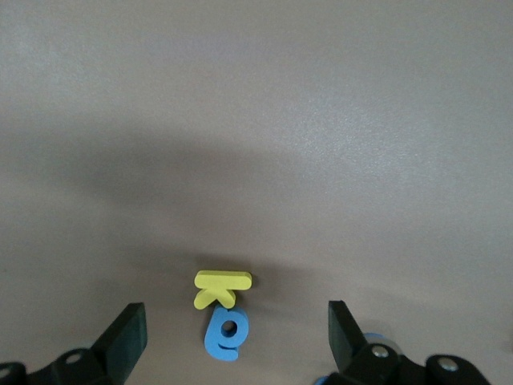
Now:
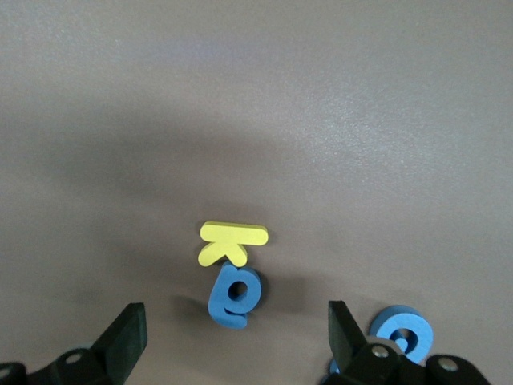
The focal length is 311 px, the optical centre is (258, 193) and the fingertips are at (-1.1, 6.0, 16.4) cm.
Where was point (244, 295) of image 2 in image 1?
[234, 331]
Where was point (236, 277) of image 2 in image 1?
[227, 317]
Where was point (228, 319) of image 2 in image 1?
[221, 353]
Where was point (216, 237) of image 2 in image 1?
[207, 284]
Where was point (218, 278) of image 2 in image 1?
[211, 319]
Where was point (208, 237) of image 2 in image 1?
[201, 284]
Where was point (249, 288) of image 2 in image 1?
[238, 326]
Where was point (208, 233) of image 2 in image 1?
[200, 281]
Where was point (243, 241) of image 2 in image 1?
[231, 287]
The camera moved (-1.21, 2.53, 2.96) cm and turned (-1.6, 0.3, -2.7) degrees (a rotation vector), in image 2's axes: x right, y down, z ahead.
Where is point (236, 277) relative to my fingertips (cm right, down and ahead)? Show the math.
Same point in image 1: (227, 317)
Lens distortion: small
With the camera's turn undone = (227, 317) rotated by (1.6, -0.3, 2.7) degrees = (220, 306)
Parallax in y = 306 - 277 = 29 px
Pixels from centre = 306 - 193 = 113 px
Depth = (focal length × move down - pixels from centre × move ahead) / parallax = (311 × 2.53 - 113 × 2.96) / 29 = (786.83 - 334.48) / 29 = 452.35 / 29 = 15.6 cm
Right of the camera = (x - centre x) × depth / focal length = (236 - 258) × 15.6 / 311 = -1.1 cm
Down from the camera = (y - centre y) × depth / focal length = (277 - 193) × 15.6 / 311 = 4.2 cm
Offset = (right, down, depth) - fingertips = (-1.1, 4.2, 15.6) - (-1.1, 6.0, 16.4) = (0.0, -1.8, -0.8) cm
Would closing now pinch that exact spot? no
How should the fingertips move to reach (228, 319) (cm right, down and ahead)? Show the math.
Same point in image 1: (221, 353)
Lens distortion: small
With the camera's turn undone = (221, 353) rotated by (1.6, -0.3, 2.7) degrees = (213, 340)
Parallax in y = 340 - 319 = 21 px
Pixels from centre = 340 - 193 = 147 px
Depth = (focal length × move down - pixels from centre × move ahead) / parallax = (311 × 2.53 - 147 × 2.96) / 21 = (786.83 - 435.12) / 21 = 351.71 / 21 = 16.7 cm
Right of the camera = (x - centre x) × depth / focal length = (228 - 258) × 16.7 / 311 = -1.6 cm
Down from the camera = (y - centre y) × depth / focal length = (319 - 193) × 16.7 / 311 = 6.8 cm
Offset = (right, down, depth) - fingertips = (-1.6, 6.8, 16.7) - (-1.1, 6.0, 16.4) = (-0.5, 0.8, 0.3) cm
Would closing now pinch that exact spot? yes
